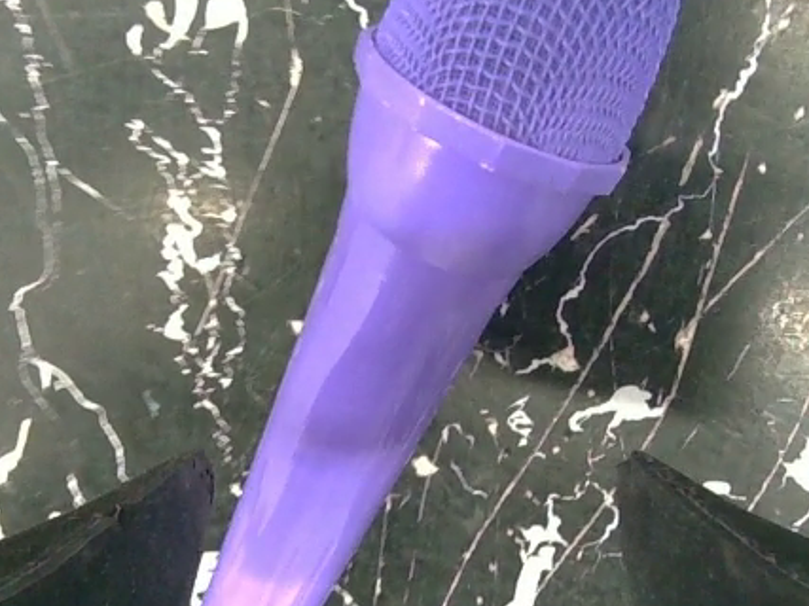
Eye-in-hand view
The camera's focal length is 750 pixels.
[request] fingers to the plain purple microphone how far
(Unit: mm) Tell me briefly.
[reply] The plain purple microphone is located 79 mm from the end effector's fingertips.
